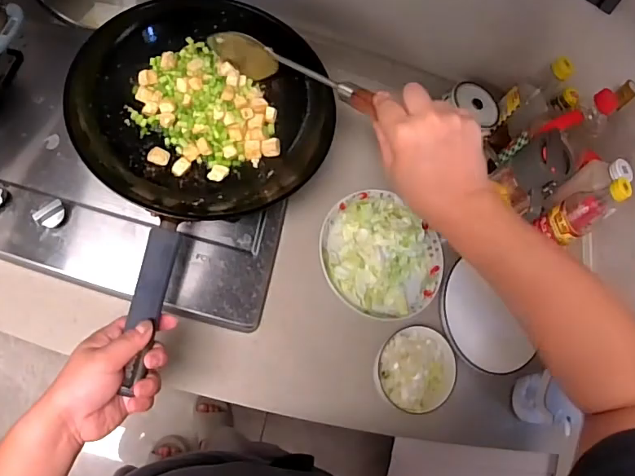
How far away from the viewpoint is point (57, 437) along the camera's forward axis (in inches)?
13.90

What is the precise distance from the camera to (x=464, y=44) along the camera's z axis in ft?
2.773

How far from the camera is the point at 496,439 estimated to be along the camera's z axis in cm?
72.3

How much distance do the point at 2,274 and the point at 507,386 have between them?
77.5 cm

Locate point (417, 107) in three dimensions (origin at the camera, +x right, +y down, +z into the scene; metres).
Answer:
(0.084, -0.104, 0.394)

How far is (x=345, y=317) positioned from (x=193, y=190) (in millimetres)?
268

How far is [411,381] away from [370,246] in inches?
7.47

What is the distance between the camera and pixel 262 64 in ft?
2.282

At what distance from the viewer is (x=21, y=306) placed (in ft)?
1.877

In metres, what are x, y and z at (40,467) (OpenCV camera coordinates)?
(-0.221, 0.196, 0.336)

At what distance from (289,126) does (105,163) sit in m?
0.270

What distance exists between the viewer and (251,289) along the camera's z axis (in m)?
0.656

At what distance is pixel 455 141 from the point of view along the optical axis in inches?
14.89

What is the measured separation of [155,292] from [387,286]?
1.149 feet

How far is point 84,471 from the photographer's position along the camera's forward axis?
129.1 centimetres

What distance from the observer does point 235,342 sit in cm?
64.6

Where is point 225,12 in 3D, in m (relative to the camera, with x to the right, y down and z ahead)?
(-0.123, -0.322, 0.654)
